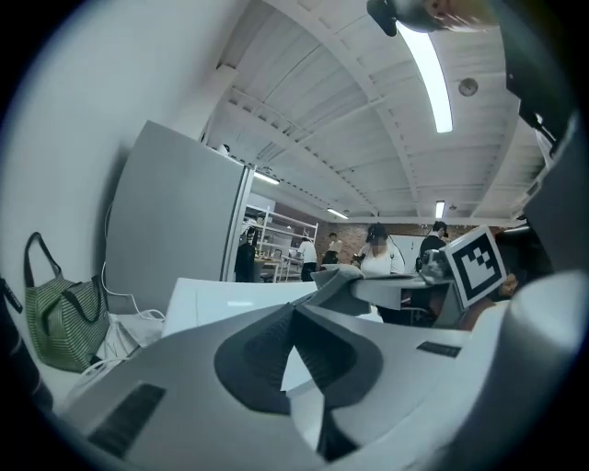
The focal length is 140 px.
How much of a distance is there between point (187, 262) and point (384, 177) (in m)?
3.961

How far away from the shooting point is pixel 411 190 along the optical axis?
2820 millimetres

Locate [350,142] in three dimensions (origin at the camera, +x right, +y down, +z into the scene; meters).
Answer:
(1.032, -1.731, 2.183)

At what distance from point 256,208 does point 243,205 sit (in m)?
3.251

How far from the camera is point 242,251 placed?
1.677 meters

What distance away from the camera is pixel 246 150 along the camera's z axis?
117.25 inches

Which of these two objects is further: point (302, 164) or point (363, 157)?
point (302, 164)

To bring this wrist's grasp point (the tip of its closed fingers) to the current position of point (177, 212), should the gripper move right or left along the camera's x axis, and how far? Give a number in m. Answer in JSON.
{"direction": "left", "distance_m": 0.525}

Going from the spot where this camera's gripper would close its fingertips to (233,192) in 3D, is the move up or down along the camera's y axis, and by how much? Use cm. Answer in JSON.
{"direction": "up", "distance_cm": 28.0}

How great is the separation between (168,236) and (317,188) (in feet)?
14.603

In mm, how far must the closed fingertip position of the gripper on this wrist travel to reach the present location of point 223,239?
675

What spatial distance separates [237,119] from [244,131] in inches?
19.28

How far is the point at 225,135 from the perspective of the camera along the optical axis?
8.054 feet

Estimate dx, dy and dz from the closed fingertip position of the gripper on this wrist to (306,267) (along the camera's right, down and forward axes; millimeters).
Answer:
(334, 828, 3626)

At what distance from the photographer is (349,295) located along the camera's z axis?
0.639 feet

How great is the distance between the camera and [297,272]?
4898 mm

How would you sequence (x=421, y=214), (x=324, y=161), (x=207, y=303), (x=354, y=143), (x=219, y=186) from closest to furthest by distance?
1. (x=207, y=303)
2. (x=219, y=186)
3. (x=354, y=143)
4. (x=324, y=161)
5. (x=421, y=214)

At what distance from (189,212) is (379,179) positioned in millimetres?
3953

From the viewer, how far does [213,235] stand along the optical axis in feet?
2.072

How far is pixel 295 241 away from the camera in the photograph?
206.79 inches

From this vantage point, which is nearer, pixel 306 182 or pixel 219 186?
pixel 219 186

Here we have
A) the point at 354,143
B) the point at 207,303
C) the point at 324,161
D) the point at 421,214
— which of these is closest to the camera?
the point at 207,303

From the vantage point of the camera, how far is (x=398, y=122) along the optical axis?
4.681ft

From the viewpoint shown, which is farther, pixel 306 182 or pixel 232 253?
pixel 306 182

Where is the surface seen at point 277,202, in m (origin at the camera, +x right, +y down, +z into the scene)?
(-0.605, -1.158, 4.830)

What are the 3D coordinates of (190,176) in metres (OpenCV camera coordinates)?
(-0.477, -0.271, 0.518)

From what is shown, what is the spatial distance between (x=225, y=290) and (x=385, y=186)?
14.102 ft
